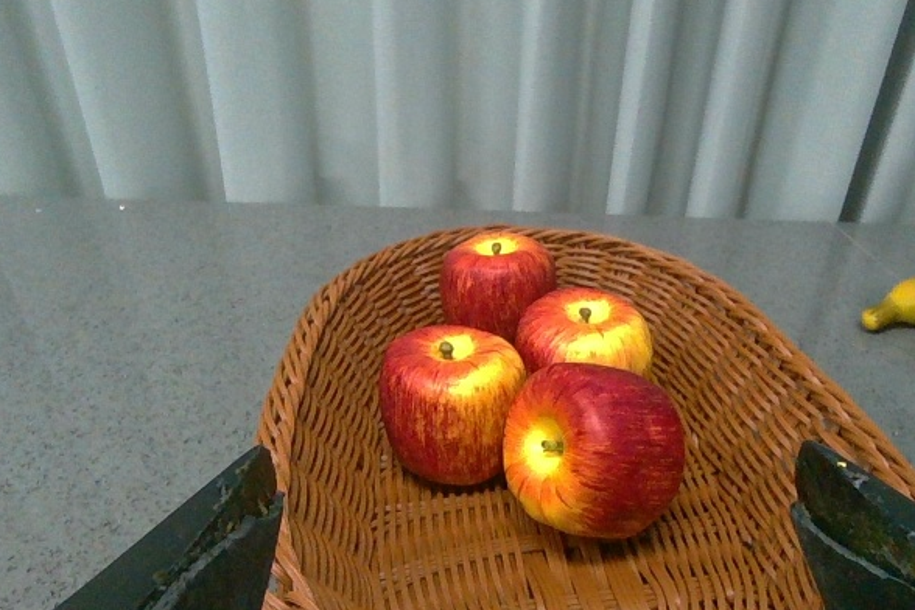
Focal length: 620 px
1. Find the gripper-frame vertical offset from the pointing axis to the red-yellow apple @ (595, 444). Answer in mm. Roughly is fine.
78 millimeters down
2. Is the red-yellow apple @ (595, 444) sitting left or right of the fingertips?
right
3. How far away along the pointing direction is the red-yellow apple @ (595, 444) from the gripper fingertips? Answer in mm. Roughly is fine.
92 millimeters
